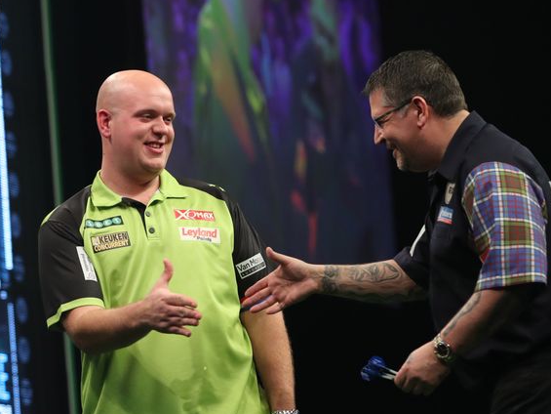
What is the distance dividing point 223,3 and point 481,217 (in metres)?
4.96

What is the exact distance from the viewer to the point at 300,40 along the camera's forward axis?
1042 cm

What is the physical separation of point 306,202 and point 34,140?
223 cm

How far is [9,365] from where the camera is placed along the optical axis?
746cm

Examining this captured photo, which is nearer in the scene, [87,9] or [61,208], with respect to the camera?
[61,208]

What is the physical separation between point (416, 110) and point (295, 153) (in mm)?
4667

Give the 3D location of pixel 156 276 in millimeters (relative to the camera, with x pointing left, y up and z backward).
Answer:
(301, -176, -5621)

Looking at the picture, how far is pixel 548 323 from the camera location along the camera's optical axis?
16.6ft

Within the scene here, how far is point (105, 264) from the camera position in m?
5.62

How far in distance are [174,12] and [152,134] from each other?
3.52 meters

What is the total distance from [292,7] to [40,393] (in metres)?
3.17

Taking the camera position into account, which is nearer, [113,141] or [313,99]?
[113,141]

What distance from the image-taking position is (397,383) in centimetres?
497

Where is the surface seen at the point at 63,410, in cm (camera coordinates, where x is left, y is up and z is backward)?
(78, -75, -819)

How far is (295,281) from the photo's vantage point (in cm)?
580

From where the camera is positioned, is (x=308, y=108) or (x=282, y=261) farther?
(x=308, y=108)

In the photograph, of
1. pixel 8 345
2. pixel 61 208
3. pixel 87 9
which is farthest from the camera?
pixel 87 9

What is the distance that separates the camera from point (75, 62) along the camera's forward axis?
9.00m

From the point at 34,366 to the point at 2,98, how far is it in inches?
37.6

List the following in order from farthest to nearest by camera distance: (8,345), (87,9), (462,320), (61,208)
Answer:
(87,9) > (8,345) > (61,208) > (462,320)

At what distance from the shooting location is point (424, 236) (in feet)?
19.6

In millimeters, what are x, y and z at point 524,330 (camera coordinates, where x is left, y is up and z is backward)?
(-566, -281, -5052)

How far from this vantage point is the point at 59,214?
574 centimetres
